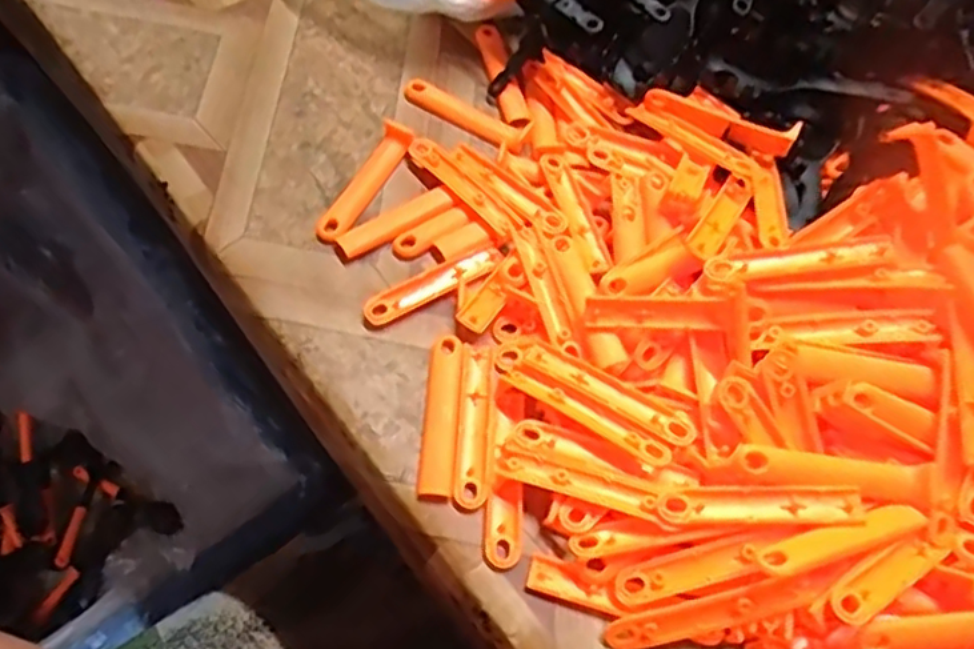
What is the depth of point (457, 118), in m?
0.402
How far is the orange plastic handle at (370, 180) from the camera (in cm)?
38.8
